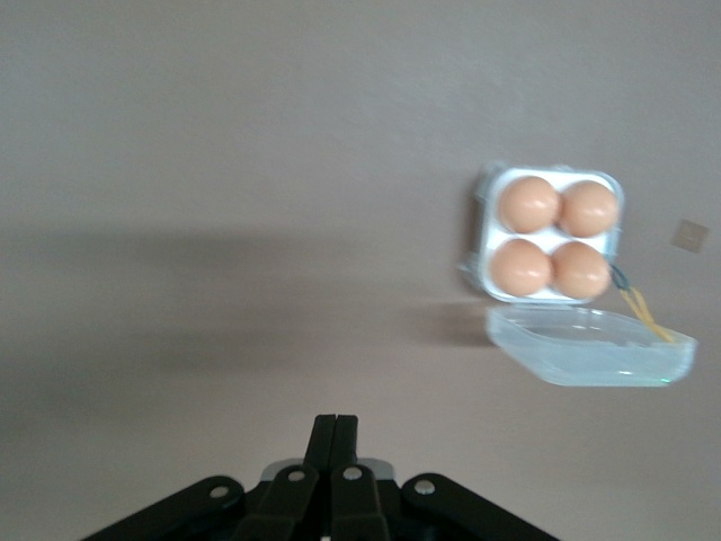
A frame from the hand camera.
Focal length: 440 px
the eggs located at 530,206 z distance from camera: 0.295 meters
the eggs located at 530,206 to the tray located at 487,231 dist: 0.038 meters
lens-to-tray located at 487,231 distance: 0.322 meters
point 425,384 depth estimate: 0.378 meters
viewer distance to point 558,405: 0.397 meters
